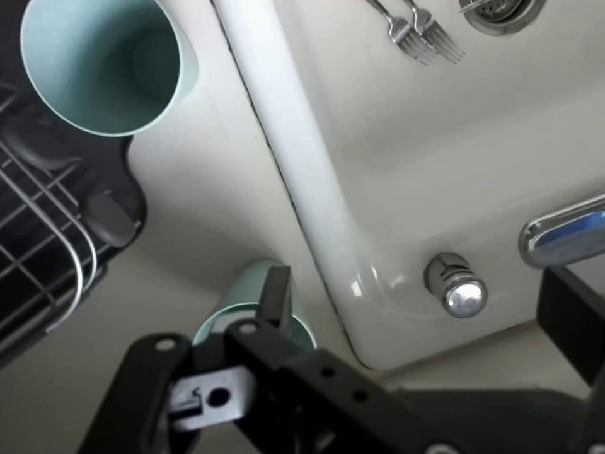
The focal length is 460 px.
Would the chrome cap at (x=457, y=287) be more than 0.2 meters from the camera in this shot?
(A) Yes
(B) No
(A)
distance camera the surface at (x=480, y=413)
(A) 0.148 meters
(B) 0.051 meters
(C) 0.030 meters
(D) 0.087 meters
(D)
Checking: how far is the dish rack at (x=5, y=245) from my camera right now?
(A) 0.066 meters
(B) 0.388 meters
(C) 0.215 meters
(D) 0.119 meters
(B)
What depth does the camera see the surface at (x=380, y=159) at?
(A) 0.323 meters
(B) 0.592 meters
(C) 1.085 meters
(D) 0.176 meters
(B)
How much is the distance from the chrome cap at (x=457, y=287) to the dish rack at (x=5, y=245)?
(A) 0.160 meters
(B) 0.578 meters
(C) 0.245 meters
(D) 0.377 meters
(D)
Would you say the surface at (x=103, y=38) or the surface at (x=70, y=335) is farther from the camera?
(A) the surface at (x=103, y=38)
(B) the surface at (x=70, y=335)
(B)
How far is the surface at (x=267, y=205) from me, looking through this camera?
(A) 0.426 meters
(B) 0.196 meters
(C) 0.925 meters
(A)
